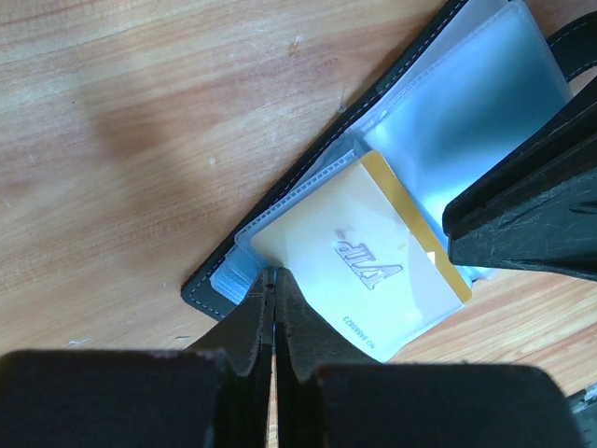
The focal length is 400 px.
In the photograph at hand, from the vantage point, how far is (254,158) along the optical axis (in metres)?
0.136

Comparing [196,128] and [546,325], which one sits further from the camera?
[546,325]

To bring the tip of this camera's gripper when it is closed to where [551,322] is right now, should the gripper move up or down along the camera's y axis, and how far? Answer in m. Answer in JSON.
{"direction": "down", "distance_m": 0.039}

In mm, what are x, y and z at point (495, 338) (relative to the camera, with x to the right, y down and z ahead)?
(111, 64, 231)

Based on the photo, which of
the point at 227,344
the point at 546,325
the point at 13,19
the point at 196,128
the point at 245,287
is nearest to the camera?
the point at 227,344

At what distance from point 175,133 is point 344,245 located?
69 millimetres

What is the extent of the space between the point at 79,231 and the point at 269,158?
0.218 ft

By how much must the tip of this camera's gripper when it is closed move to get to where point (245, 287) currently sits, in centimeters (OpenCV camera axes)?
(-1.1, 0.5, 0.0)

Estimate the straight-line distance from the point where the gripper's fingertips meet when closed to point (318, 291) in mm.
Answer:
18

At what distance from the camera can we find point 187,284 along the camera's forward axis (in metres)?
0.146

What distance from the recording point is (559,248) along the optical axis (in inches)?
4.59

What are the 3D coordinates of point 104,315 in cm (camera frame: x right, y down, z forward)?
(-7.0, 3.3, 14.2)

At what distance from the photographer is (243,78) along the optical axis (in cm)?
12.3

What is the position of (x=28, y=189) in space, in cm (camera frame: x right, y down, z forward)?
(-8.1, -1.0, 11.5)

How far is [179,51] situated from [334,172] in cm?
6.0

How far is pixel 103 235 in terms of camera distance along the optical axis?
12.9 centimetres

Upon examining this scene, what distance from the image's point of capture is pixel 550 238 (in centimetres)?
11.4

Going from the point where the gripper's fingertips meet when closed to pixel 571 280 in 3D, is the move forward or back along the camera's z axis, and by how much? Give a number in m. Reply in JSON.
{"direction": "forward", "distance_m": 0.081}

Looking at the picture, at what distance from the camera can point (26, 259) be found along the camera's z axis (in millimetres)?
124

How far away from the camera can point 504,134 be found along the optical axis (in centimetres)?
14.6

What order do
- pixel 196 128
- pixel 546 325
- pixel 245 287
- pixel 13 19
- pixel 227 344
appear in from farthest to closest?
pixel 546 325 > pixel 245 287 > pixel 196 128 > pixel 13 19 > pixel 227 344

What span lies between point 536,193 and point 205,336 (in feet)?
0.295

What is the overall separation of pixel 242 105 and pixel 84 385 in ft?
0.357

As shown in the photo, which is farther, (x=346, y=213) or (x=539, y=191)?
(x=346, y=213)

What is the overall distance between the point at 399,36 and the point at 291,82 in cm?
4.0

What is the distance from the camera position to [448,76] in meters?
0.136
